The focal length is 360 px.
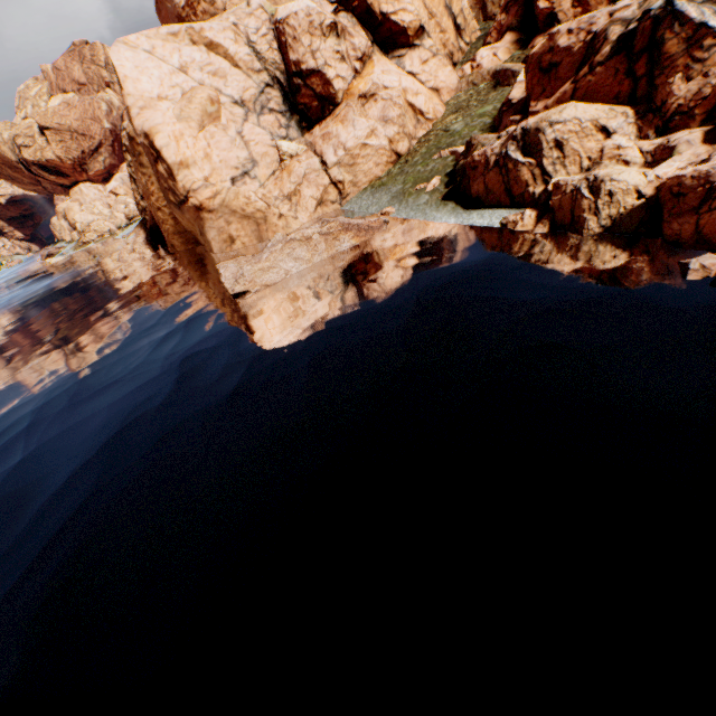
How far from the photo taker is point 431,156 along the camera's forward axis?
106 feet

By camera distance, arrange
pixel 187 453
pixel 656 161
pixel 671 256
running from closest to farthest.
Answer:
pixel 187 453 < pixel 671 256 < pixel 656 161

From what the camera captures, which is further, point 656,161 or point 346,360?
point 656,161

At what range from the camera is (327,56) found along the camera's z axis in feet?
127

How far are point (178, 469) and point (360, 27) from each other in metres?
48.8

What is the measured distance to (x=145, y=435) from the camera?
14469 mm

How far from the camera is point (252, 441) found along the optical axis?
40.5ft

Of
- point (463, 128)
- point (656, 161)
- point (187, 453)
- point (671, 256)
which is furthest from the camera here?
point (463, 128)

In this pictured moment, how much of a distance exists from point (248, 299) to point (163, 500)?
14.7 meters

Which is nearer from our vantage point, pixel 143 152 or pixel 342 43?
pixel 143 152

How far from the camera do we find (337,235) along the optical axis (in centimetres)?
2581

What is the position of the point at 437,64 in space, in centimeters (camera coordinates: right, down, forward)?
(920, -3376, 4116)

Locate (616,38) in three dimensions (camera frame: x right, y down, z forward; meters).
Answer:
(13.41, -16.53, 18.53)

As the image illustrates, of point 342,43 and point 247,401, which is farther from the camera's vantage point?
point 342,43

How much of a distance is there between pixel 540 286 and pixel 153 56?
44.9 meters

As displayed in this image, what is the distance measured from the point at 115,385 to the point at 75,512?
28.1 ft

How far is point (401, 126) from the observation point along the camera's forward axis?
35969 mm

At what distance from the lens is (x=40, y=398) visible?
66.8 feet

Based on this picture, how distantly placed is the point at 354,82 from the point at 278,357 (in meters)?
38.5

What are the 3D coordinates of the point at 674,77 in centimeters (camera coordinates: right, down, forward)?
(1462, -1297, 1656)

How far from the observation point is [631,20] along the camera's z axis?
18469 mm

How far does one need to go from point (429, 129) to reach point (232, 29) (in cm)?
2429

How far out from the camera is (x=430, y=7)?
41.1 metres
